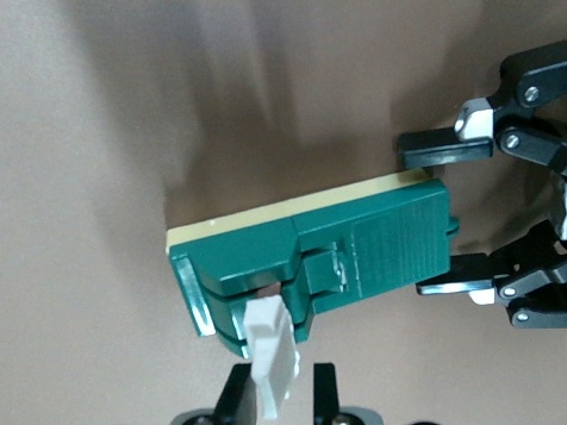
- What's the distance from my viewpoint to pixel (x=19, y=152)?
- 0.181 m
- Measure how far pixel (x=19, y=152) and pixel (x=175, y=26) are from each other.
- 0.076 m
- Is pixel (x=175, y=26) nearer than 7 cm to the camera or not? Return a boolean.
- false
